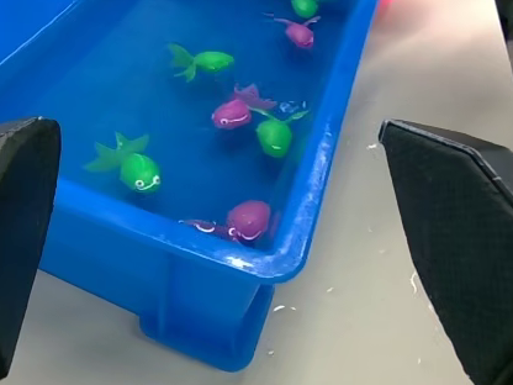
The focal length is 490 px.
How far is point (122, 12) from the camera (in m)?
0.33
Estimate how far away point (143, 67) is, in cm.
29.6
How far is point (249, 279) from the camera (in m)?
0.14
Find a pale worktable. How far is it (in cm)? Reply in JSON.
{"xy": [363, 352], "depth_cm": 20.4}
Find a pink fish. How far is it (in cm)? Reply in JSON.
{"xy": [234, 114], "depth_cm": 25.7}
